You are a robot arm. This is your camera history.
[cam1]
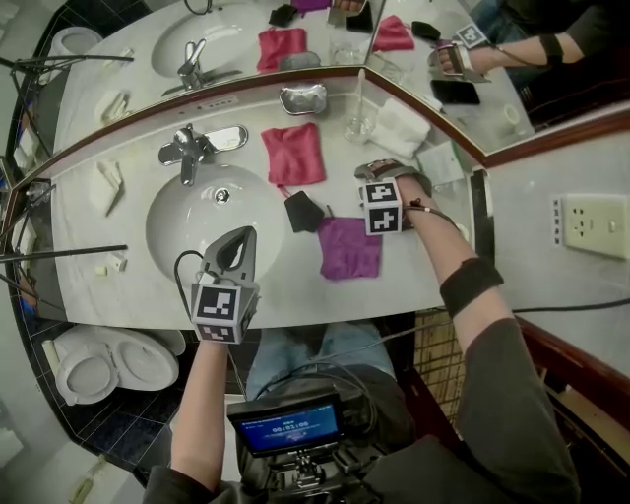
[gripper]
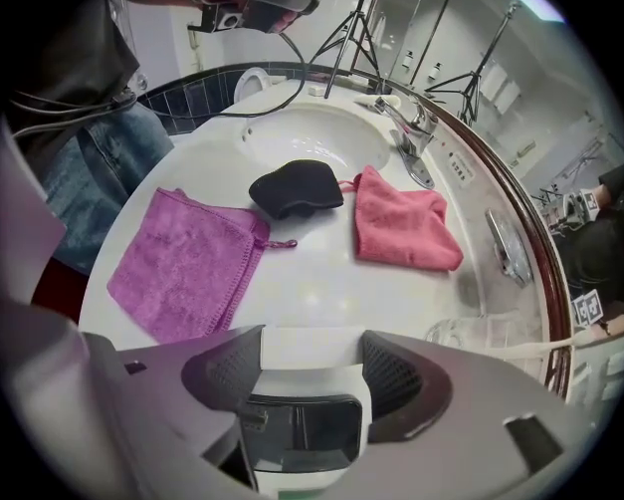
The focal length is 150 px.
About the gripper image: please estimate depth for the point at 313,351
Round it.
The distance between the lens and the point at 313,351 is 9 cm.
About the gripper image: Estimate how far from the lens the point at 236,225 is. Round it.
From the lens, the point at 236,225 is about 14 cm away.
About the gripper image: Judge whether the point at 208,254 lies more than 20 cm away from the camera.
No
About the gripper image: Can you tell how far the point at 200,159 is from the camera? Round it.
From where the picture was taken, the point at 200,159 is about 20 cm away.
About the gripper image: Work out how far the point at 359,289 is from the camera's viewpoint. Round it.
The point at 359,289 has a depth from the camera of 14 cm.
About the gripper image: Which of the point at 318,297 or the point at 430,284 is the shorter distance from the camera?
Of the point at 318,297 and the point at 430,284, the camera is closer to the point at 318,297.
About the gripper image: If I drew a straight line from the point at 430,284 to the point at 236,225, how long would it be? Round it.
The distance of the point at 430,284 from the point at 236,225 is about 23 cm.
